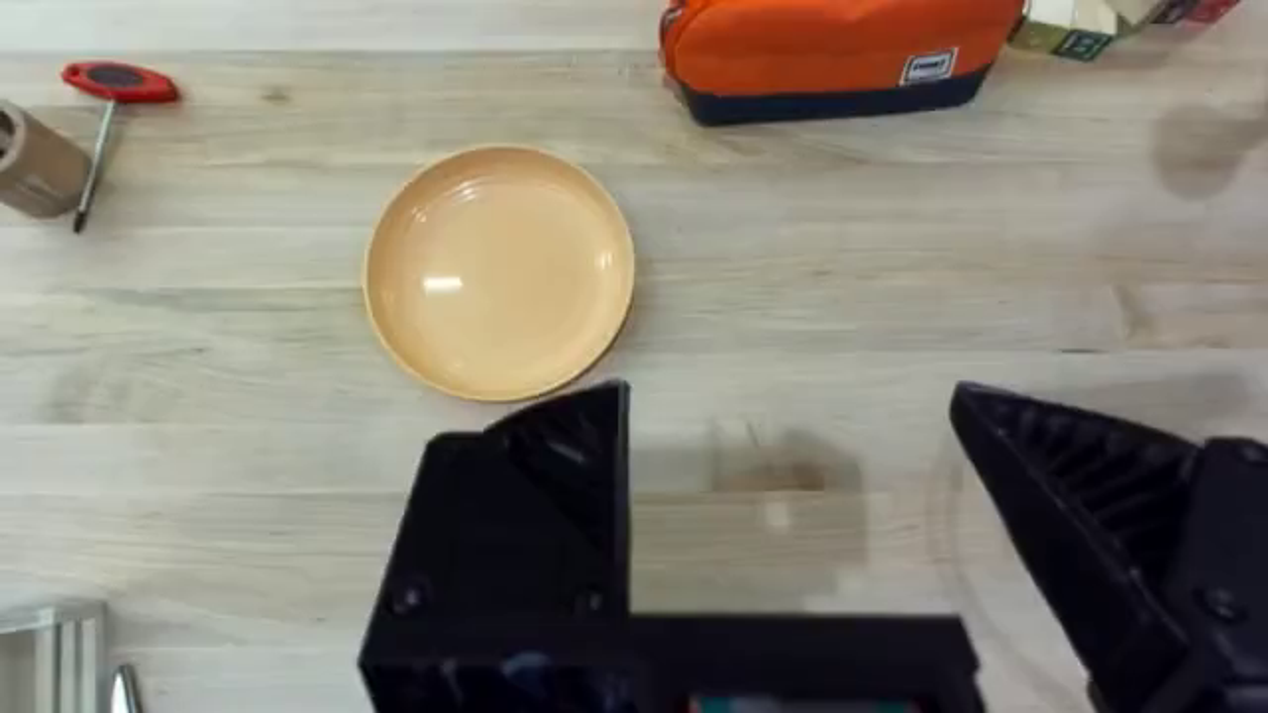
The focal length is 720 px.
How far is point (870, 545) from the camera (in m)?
0.452
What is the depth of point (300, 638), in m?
0.441
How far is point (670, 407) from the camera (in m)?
0.473
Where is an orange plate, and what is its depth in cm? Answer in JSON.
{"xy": [500, 258], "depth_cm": 49.6}
